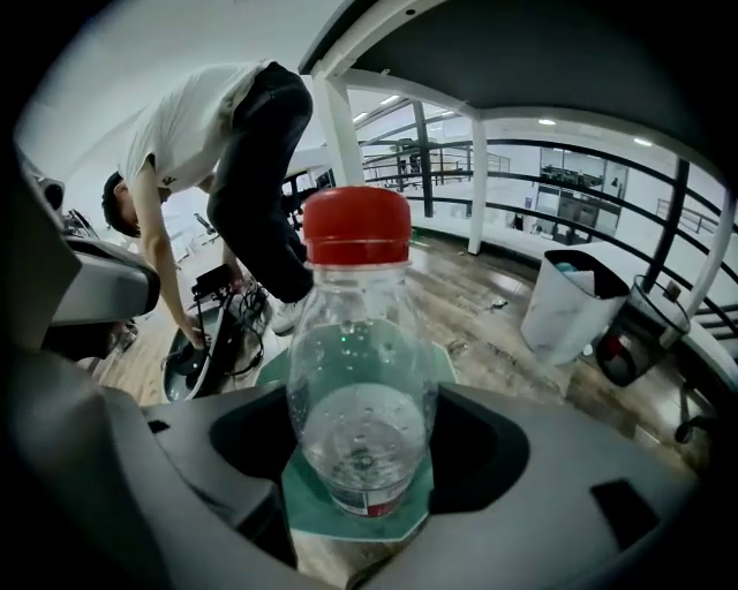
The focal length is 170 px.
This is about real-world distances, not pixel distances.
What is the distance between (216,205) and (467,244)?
3.749 feet

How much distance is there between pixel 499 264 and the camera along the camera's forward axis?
720mm

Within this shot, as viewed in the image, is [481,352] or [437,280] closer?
[481,352]

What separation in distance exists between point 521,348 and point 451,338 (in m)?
0.216

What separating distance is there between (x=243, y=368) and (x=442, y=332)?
67.7 cm

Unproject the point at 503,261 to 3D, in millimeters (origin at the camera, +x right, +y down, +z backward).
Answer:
(688, -177, -736)

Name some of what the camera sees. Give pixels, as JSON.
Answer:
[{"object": "clear plastic red-capped bottle", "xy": [359, 379]}]

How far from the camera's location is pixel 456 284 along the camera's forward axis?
673 millimetres

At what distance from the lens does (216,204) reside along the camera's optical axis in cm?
34.0

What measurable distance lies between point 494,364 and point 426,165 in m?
1.158

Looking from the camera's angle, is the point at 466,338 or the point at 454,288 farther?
the point at 454,288

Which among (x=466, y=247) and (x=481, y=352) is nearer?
(x=481, y=352)

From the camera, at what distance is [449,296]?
0.625m

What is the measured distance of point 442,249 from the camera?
36.40 inches

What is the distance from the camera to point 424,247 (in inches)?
38.57

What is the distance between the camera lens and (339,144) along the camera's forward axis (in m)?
0.280

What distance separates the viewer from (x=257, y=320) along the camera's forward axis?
709 mm

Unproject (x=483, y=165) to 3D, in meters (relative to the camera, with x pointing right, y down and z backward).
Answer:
(0.508, -0.565, -0.565)
